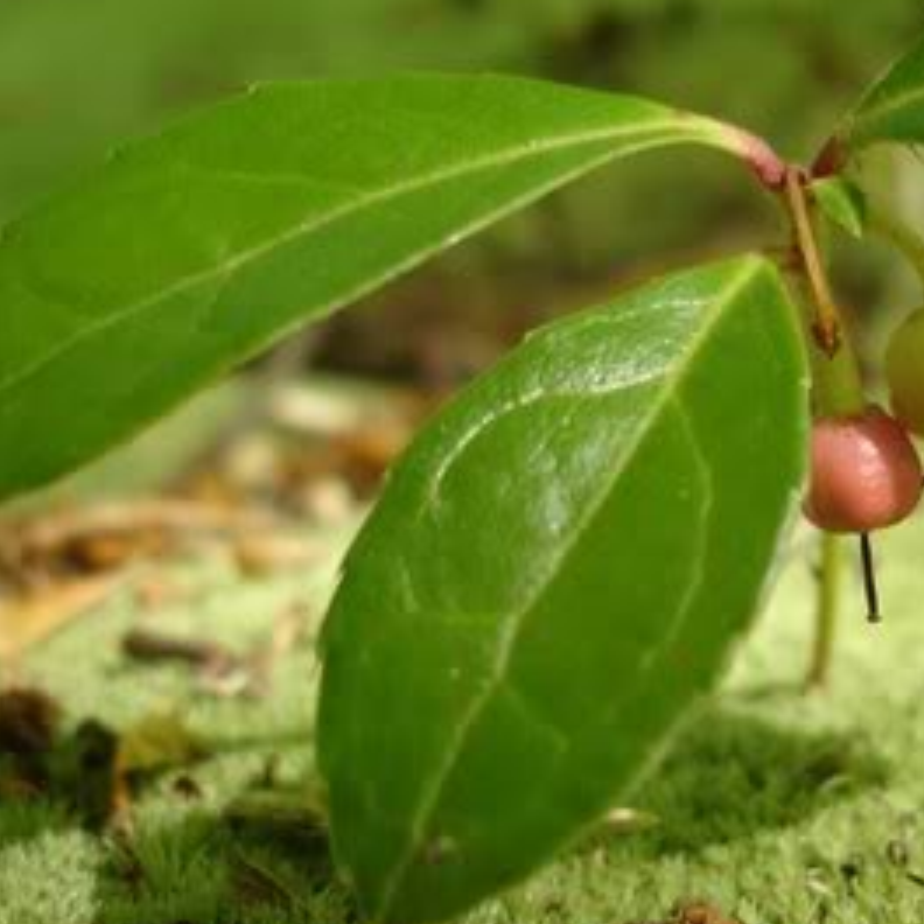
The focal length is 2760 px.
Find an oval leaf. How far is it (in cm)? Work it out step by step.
Location: (558, 582)
Edge pixels: (362, 904), (761, 260)
Span in pixels = sqrt((761 - 362)^2 + (904 - 260)^2) = 758 px
Actual span: about 3.1 cm
Distance from the camera = focal length * actual span / span in pixels = 2760 * 3.1 / 758 = 11.3 cm
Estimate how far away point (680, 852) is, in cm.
13.9
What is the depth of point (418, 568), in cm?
11.5
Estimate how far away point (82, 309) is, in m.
0.120
